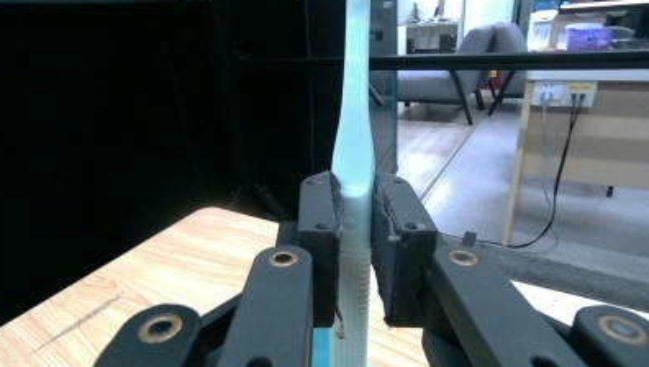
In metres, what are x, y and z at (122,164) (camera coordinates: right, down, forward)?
(-0.639, -0.060, 1.120)

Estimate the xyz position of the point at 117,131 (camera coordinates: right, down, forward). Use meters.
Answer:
(-0.637, -0.159, 1.089)

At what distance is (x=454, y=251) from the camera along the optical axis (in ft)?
0.244

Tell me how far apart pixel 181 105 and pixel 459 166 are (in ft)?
5.558

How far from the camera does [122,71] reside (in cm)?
107.3

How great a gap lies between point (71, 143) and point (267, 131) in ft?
2.198

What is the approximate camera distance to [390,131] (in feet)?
6.387

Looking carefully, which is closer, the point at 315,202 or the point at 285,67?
the point at 315,202

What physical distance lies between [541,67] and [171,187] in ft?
3.928

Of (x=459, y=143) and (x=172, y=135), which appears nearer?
(x=172, y=135)

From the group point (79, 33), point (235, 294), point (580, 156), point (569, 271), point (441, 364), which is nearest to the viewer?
point (441, 364)

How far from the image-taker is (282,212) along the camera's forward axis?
60.23 inches

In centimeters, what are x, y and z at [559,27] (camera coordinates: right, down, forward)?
(89.8, -59.8, 135.1)

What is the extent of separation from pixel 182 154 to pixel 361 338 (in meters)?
1.333

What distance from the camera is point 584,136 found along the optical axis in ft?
3.810

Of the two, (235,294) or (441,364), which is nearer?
(441,364)

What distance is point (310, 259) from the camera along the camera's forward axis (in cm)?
7.1

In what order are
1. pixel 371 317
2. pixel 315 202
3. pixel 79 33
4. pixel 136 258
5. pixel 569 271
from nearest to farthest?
pixel 315 202
pixel 371 317
pixel 136 258
pixel 79 33
pixel 569 271

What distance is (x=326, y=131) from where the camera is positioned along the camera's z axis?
1.382m

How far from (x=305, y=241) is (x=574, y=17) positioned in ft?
5.571

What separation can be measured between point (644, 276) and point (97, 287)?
1627 mm

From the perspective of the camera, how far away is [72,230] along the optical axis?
3.341 ft

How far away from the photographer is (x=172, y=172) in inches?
50.90
